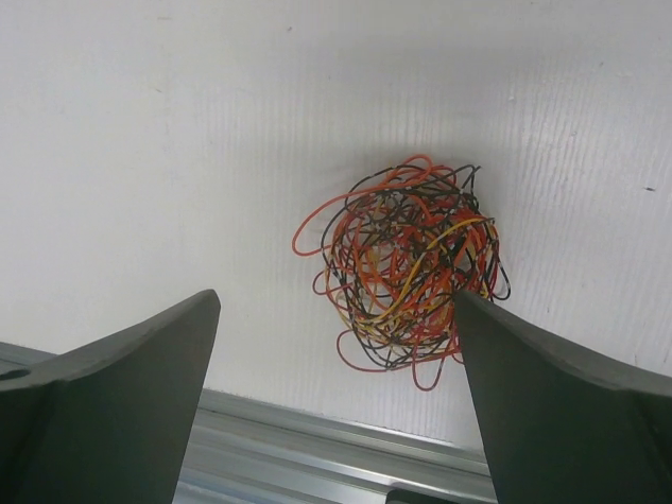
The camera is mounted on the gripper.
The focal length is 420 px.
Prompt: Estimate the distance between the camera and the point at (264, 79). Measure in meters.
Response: 0.27m

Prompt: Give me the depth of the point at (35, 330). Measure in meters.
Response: 0.38m

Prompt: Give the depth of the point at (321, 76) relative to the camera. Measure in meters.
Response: 0.26m

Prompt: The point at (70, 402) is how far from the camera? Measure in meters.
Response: 0.07m

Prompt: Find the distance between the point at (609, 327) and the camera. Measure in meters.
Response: 0.25m

